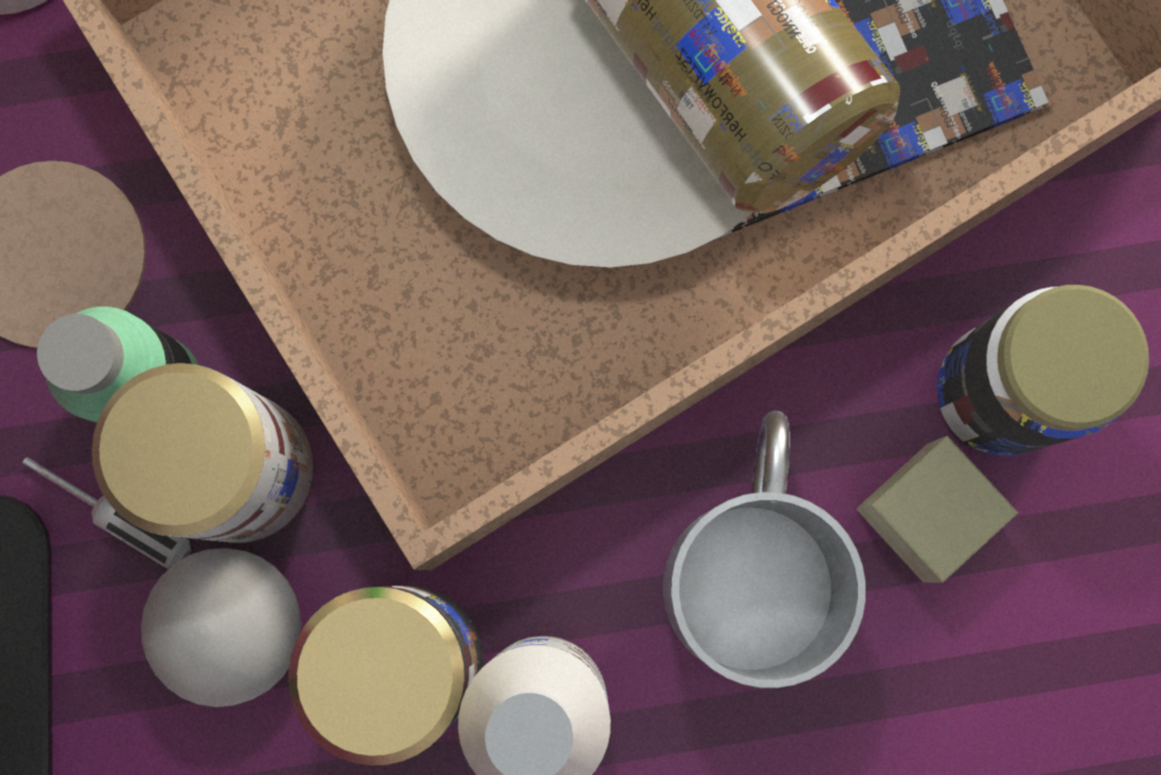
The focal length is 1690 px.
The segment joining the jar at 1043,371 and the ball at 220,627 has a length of 342 millimeters.
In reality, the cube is 50 millimeters wide.
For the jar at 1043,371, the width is 59 millimeters.
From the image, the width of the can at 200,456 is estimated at 64 millimeters.
